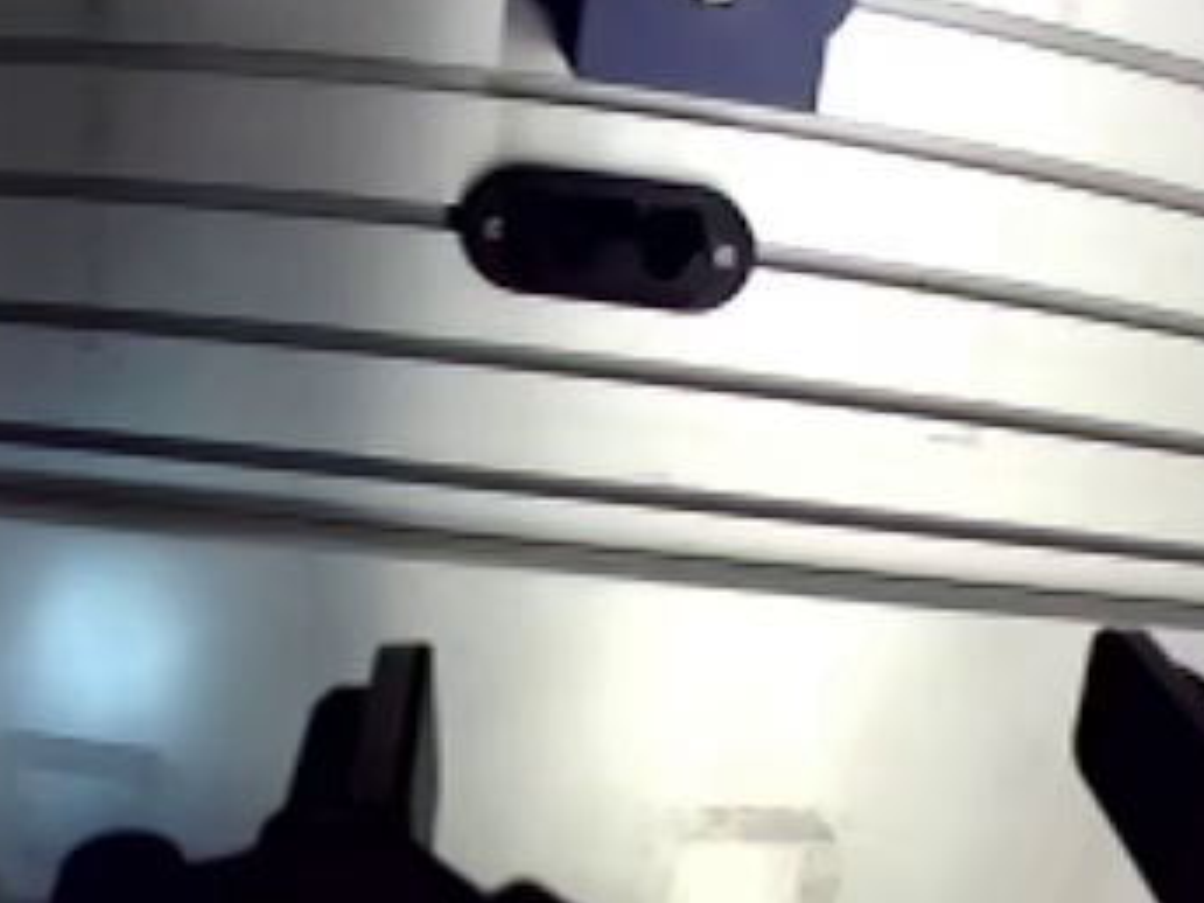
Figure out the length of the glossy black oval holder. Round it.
11 cm
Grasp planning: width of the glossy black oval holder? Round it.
5 cm
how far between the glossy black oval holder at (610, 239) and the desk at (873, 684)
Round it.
22 cm
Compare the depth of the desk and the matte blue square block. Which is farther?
the desk
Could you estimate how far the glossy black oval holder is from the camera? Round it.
46 cm
